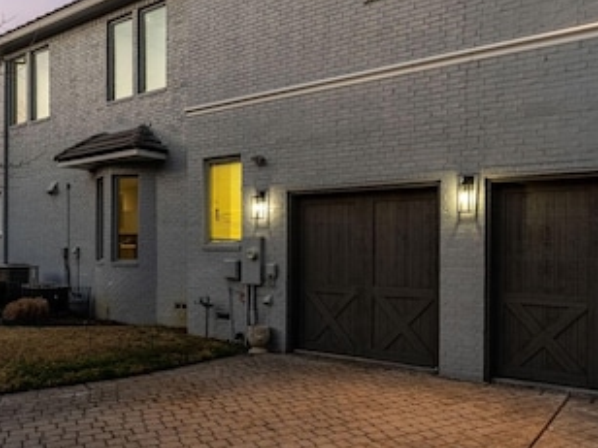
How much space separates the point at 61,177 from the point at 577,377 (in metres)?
12.4

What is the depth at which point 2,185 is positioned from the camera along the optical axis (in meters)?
16.7

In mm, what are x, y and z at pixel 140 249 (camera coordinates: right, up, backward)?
(-3218, -513, -11731)

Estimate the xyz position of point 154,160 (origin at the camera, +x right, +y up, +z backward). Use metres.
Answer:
(-2.83, 1.28, -11.28)

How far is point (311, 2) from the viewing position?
333 inches

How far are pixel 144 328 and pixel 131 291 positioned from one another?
116cm

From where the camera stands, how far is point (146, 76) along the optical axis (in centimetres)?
1209

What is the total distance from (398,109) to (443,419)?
4.02 metres

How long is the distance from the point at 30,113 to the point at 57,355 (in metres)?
9.31

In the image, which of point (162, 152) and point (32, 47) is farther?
point (32, 47)

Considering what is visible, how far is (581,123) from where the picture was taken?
5859mm

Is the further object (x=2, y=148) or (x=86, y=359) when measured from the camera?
(x=2, y=148)

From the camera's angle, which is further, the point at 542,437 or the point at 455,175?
the point at 455,175

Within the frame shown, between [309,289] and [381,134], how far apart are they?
266cm

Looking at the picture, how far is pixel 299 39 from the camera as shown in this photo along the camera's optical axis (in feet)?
28.1

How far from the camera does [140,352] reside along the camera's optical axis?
8.62 metres

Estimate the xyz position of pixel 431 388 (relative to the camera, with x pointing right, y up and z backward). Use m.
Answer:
(1.56, -1.92, -6.40)

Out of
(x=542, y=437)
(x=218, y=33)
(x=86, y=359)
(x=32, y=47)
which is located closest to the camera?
(x=542, y=437)

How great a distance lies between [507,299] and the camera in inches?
257

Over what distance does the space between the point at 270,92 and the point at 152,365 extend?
446 cm

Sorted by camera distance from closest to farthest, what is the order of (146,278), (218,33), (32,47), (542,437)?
1. (542,437)
2. (218,33)
3. (146,278)
4. (32,47)

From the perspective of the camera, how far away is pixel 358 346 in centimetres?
799

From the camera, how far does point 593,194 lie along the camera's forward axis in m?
5.97
